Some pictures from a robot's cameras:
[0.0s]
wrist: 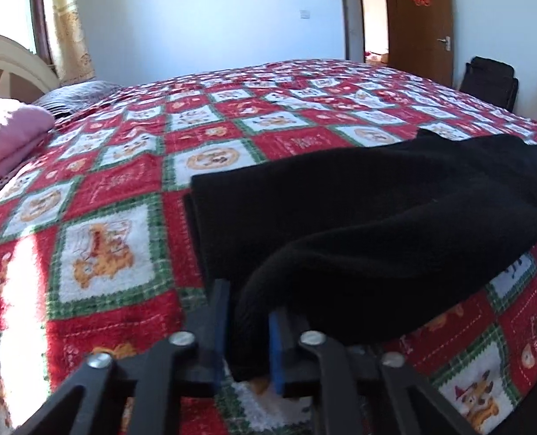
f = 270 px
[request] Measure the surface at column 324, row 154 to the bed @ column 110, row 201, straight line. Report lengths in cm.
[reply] The distance is about 17.6 centimetres.
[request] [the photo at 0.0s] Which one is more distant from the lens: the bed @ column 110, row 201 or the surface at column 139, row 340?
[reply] It would be the bed @ column 110, row 201.
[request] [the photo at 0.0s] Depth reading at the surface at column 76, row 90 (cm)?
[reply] Approximately 86.0 centimetres.
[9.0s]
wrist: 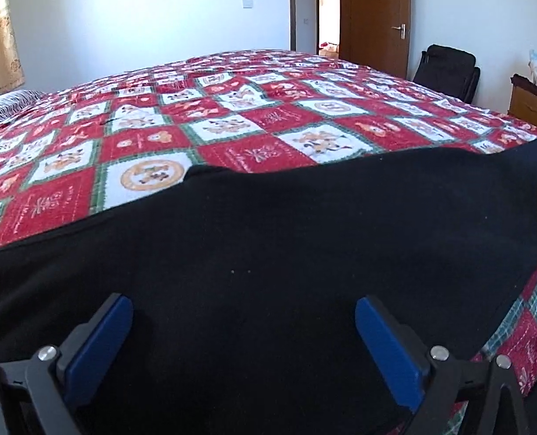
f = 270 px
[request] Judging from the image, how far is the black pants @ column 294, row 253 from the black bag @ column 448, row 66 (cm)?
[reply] About 251.9 centimetres.
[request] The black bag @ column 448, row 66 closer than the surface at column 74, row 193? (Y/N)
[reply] N.
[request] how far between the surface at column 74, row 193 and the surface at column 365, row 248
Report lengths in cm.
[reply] Looks like 21.3 centimetres.
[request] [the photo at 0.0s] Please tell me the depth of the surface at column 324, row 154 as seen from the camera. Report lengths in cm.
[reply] Maybe 18.1 centimetres.
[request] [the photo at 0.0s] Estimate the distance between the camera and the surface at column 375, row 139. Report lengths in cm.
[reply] That's 28.8 centimetres.
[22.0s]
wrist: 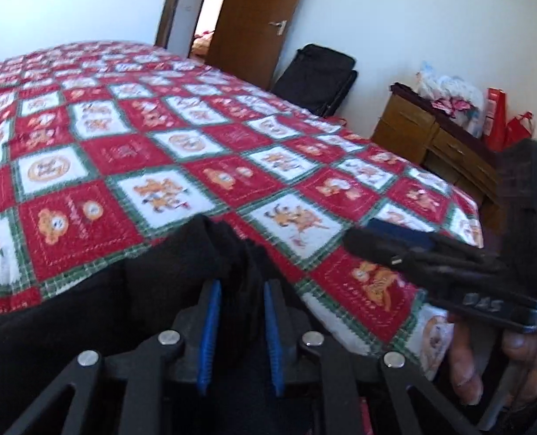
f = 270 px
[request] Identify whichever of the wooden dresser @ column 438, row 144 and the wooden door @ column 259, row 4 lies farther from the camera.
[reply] I'd go with the wooden door.
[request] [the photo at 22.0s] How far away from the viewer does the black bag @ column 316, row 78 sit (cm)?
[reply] Roughly 198.5 centimetres.
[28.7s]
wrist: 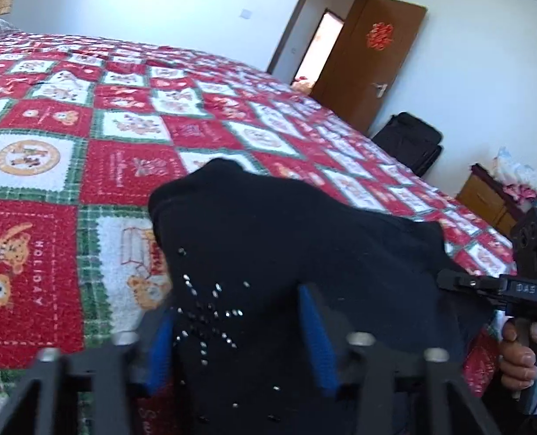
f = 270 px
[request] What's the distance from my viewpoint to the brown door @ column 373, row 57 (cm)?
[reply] About 225.9 centimetres.
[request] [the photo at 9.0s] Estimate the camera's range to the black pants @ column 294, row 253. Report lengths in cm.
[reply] The black pants @ column 294, row 253 sit about 12.7 centimetres away.
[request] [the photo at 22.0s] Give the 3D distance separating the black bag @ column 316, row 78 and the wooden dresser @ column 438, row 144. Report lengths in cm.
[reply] I'd say 118.3 centimetres.
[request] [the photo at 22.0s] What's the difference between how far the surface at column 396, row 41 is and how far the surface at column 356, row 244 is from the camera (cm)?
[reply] The surface at column 396, row 41 is farther by 141.7 centimetres.
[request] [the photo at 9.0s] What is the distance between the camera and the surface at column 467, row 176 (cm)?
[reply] The camera is 19.9 centimetres from the surface at column 467, row 176.
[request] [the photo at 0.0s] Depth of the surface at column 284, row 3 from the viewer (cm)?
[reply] Somewhere near 189.0 centimetres.
